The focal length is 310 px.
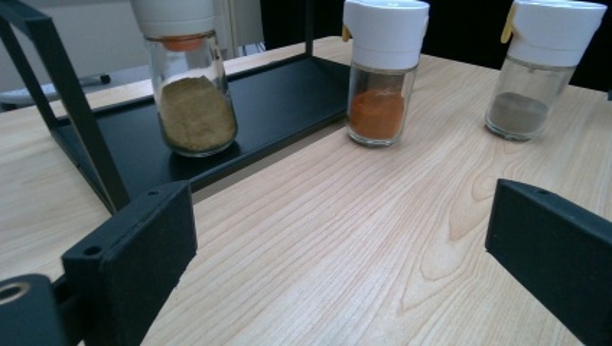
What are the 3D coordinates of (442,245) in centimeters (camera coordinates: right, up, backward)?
(9.6, -5.1, -22.0)

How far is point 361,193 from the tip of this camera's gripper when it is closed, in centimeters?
15.7

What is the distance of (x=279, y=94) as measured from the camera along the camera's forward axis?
42.0 centimetres

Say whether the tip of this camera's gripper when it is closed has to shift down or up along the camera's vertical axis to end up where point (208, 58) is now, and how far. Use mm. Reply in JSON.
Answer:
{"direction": "up", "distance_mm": 99}

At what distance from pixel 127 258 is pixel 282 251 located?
0.516 feet

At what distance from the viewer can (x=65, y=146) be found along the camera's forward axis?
0.305 m

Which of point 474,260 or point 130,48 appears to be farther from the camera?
point 130,48

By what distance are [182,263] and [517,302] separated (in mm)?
195

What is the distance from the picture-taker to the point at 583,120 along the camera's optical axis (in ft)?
1.291

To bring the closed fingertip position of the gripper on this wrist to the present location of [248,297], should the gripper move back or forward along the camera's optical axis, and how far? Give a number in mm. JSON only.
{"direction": "forward", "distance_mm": 70}

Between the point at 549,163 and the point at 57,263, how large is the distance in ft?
1.390

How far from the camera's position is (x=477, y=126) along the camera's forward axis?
373mm

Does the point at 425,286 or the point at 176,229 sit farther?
the point at 425,286

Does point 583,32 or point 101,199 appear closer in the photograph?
point 101,199

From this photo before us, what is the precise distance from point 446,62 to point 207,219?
548 mm

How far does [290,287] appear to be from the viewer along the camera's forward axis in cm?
19.1

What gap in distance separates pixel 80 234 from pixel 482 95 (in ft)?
1.654

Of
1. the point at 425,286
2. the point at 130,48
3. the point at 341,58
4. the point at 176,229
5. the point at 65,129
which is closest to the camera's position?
the point at 176,229

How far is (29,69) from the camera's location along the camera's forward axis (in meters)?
0.308

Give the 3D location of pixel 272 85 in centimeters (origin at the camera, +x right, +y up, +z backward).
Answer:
(-4.9, 12.5, -44.6)

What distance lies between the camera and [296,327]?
0.170 m

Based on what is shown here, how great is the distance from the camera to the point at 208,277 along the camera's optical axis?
19.5 cm

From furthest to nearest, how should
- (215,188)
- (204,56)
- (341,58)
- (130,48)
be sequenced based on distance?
(130,48)
(341,58)
(215,188)
(204,56)

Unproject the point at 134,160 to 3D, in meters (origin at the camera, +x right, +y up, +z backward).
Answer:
(-0.159, 0.012, -0.290)

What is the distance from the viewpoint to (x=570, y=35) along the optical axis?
0.896 feet

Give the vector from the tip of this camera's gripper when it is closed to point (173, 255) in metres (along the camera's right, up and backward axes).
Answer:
(-0.044, -0.014, 0.032)
